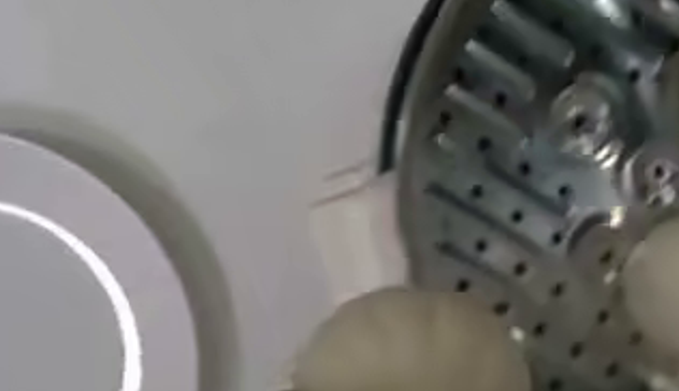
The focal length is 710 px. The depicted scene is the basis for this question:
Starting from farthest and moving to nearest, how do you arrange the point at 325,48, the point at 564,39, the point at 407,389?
the point at 325,48
the point at 564,39
the point at 407,389

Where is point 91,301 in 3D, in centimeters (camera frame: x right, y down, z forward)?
(-17.7, 7.7, 50.8)

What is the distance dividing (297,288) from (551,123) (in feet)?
0.77

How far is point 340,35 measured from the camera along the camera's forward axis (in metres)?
0.49

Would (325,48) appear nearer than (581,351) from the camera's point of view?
No

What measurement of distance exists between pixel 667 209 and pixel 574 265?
57mm

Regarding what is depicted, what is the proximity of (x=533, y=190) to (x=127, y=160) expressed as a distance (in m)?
0.29

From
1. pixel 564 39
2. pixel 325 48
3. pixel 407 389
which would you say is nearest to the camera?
pixel 407 389

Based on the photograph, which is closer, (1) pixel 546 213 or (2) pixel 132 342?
(1) pixel 546 213

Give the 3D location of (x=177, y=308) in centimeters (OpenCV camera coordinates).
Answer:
(-11.2, 7.9, 49.2)

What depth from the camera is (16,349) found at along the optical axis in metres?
0.52

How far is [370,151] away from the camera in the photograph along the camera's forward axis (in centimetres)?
50.6

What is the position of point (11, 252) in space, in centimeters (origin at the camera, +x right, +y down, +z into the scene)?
(-22.9, 4.1, 50.4)

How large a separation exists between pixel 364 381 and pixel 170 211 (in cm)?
31.5

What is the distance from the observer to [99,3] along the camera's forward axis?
0.49m

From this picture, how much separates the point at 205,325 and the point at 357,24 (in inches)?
9.53

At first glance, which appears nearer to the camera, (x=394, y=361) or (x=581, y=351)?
(x=394, y=361)

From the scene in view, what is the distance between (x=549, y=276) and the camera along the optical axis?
0.37 m

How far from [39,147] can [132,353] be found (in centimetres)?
15.7

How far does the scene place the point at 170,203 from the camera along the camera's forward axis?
0.51 m

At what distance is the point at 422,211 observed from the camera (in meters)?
0.36

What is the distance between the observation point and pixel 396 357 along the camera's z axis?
0.23 m

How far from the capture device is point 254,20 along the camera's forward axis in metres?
0.49
